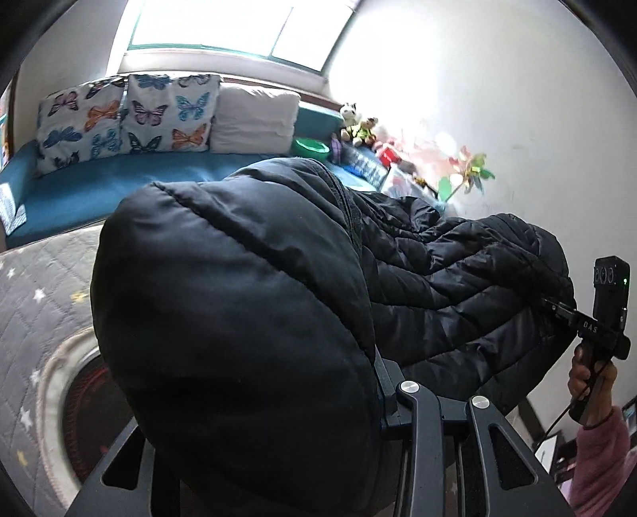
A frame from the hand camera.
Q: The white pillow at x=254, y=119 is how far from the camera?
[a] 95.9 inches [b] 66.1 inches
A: [b] 66.1 inches
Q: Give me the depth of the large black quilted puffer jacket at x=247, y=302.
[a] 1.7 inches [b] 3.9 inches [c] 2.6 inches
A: [c] 2.6 inches
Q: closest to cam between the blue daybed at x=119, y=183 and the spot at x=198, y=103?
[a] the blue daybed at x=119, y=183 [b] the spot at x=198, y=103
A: [a] the blue daybed at x=119, y=183
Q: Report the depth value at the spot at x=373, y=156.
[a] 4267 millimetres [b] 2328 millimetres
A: [b] 2328 millimetres
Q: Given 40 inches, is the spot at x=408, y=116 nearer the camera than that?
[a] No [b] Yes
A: [a] No
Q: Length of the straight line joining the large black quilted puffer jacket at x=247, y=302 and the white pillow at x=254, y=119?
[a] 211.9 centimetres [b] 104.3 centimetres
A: [a] 211.9 centimetres
